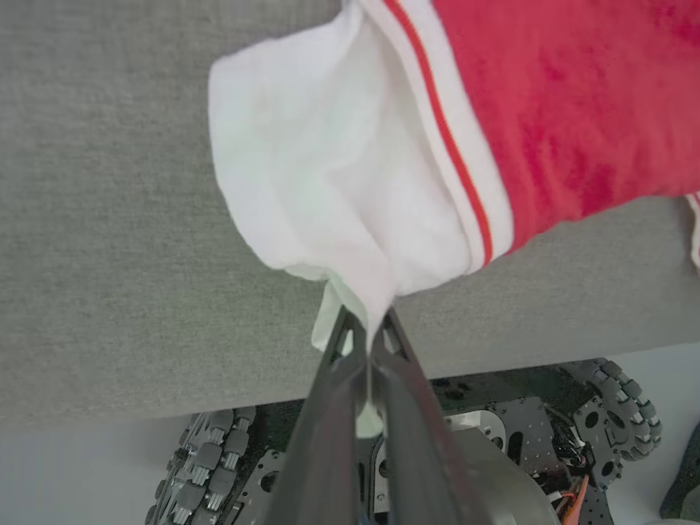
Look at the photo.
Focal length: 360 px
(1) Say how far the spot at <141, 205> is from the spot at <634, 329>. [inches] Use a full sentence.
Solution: From the spot at <141, 205> to the spot at <634, 329> it is 10.8 inches.
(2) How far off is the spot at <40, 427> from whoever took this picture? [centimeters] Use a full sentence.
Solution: The spot at <40, 427> sits 15.2 centimeters from the camera.
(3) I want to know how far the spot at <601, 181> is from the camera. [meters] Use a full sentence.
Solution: The range from the camera to the spot at <601, 181> is 0.123 meters.
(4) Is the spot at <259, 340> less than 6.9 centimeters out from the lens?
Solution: nope
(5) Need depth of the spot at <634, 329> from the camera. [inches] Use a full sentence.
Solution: From the lens, the spot at <634, 329> is about 8.5 inches away.
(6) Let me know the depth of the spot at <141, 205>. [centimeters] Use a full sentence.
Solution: The spot at <141, 205> is at a depth of 12.6 centimeters.
